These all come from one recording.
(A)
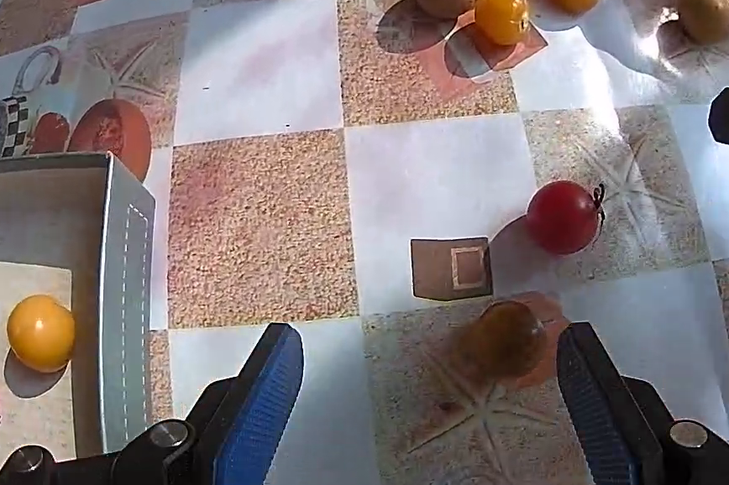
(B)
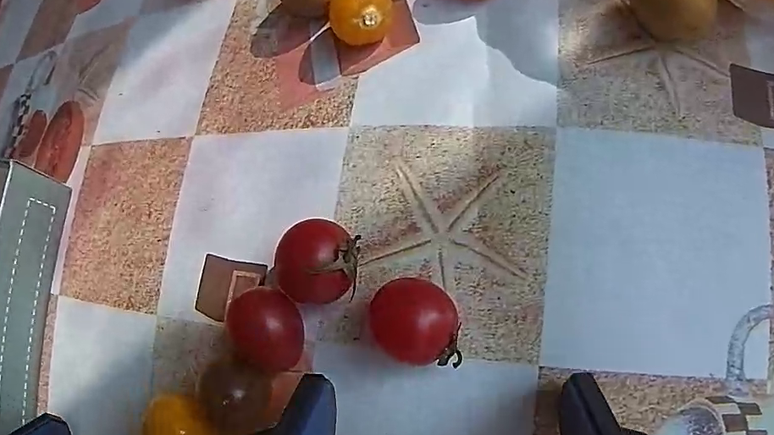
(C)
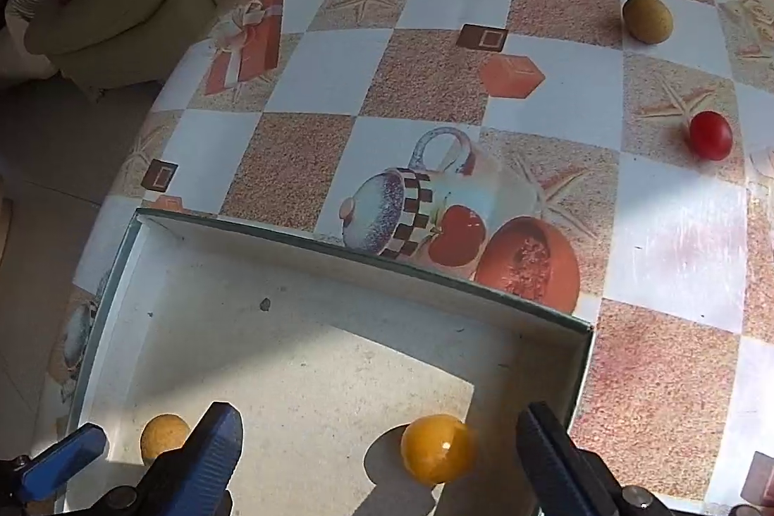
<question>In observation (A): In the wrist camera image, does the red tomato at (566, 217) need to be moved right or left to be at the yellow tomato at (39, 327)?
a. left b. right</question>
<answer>a. left</answer>
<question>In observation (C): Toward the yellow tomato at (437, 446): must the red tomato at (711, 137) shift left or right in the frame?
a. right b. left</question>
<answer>b. left</answer>
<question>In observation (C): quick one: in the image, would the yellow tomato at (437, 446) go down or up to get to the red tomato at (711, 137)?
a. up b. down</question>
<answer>a. up</answer>
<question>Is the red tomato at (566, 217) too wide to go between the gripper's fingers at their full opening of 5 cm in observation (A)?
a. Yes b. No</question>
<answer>b. No</answer>
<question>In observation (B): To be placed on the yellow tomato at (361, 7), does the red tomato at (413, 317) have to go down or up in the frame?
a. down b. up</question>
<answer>b. up</answer>
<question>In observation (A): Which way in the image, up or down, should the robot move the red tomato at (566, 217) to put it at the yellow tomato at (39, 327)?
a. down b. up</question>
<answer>a. down</answer>
